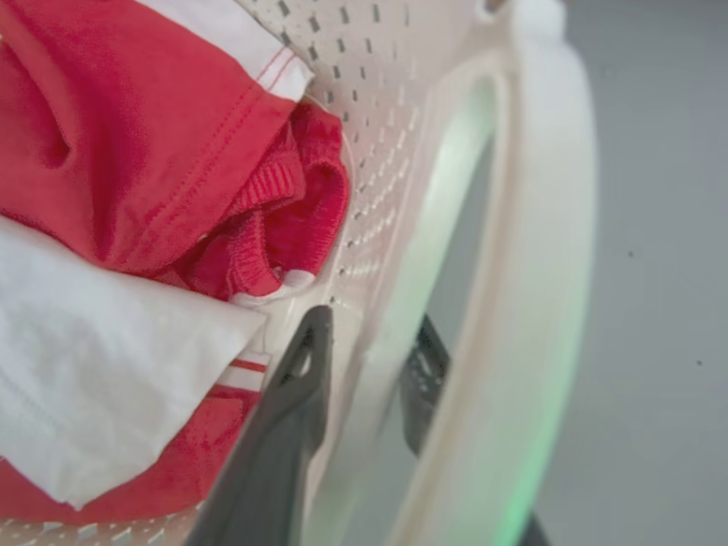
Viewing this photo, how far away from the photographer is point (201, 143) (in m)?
0.173

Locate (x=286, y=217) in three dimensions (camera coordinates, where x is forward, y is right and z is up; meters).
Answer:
(0.194, -0.032, 0.023)

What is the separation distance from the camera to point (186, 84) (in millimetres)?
177

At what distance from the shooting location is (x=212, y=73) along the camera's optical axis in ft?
0.575

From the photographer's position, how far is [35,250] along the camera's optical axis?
0.538 ft

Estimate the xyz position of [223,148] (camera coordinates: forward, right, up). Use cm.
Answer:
(17.1, -5.2, 4.6)

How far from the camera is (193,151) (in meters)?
0.174

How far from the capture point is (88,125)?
0.171m

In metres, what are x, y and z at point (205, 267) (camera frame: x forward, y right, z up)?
(0.195, -0.067, 0.002)

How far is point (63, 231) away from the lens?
0.166 meters

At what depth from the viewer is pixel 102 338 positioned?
0.156 metres

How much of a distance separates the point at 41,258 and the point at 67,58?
77 mm

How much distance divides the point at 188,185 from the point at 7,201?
0.214 ft

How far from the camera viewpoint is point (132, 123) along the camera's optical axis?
178 millimetres
